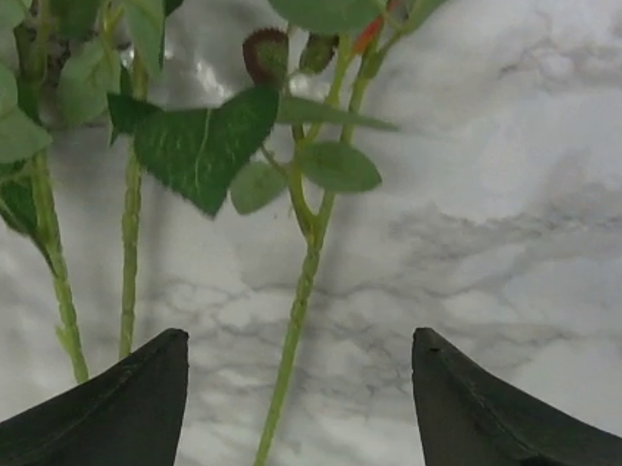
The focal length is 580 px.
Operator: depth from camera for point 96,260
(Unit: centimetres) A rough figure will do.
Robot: 24 centimetres
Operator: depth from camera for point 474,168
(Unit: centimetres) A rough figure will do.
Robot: 21 centimetres
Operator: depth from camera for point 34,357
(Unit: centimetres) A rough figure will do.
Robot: 25 centimetres
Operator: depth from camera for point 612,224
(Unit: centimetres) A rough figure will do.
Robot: 21 centimetres
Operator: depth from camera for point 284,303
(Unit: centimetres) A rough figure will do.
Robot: 23 centimetres
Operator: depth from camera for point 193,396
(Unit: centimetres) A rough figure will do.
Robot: 24 centimetres
